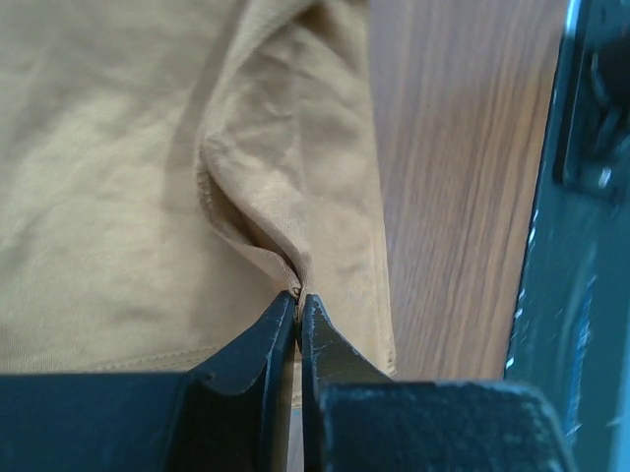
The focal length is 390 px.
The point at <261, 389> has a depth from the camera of 6.3cm.
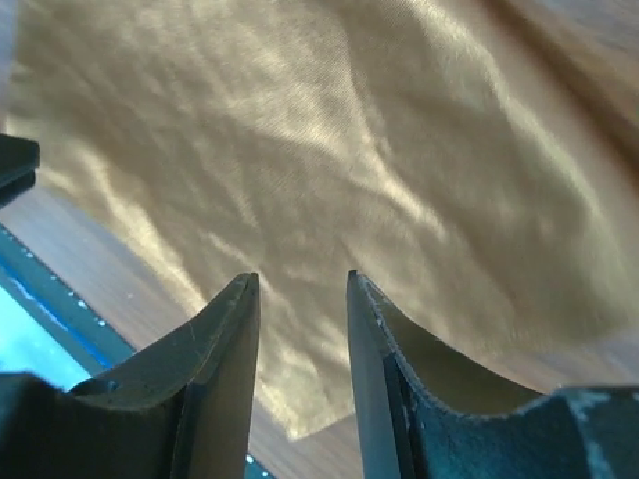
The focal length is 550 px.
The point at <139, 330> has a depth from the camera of 39.3cm.
